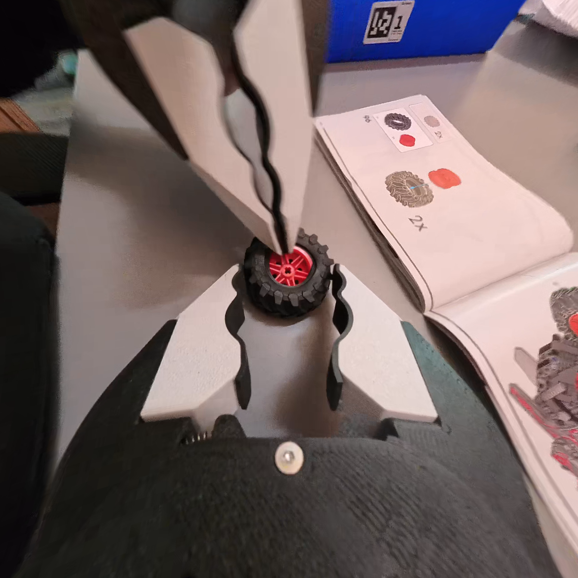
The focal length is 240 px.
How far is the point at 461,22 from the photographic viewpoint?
0.24 metres

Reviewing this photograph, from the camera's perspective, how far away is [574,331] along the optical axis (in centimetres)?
14.1

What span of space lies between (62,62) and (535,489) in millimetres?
2448

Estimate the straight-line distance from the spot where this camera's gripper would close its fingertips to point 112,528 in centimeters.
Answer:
12.8

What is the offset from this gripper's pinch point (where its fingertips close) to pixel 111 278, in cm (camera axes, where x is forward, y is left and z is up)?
(1.5, 12.3, -0.7)

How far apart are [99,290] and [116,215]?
0.06m

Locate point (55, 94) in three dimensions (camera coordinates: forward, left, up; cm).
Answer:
(137.2, 132.1, 109.7)

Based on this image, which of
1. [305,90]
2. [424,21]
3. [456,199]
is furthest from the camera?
[424,21]

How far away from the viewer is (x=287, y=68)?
0.10m

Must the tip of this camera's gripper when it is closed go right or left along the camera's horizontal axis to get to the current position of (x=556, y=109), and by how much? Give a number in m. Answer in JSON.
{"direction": "right", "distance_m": 0.266}

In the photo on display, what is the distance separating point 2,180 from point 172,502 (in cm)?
35.2

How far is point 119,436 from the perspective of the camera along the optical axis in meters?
0.06

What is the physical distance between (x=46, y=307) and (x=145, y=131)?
169mm

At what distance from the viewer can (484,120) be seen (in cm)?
23.4

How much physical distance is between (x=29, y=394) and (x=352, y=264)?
20.5 cm

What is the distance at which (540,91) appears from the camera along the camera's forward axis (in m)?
0.25

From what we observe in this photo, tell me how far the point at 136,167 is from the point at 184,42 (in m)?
0.15

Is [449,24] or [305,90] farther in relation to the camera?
[449,24]

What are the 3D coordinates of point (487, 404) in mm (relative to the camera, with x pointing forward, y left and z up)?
(141, -116, -67)

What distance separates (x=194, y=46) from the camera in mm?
87

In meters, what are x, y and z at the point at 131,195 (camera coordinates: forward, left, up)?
(0.193, 0.126, 0.074)

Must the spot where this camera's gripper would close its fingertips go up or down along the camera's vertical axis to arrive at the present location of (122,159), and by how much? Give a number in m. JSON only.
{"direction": "up", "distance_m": 0.096}

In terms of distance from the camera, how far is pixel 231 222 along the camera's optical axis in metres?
0.19

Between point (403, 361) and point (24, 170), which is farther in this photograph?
point (24, 170)

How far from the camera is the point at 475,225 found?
17.8cm

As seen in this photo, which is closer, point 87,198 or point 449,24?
point 87,198

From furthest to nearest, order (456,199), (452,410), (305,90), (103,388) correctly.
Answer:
(456,199)
(103,388)
(305,90)
(452,410)
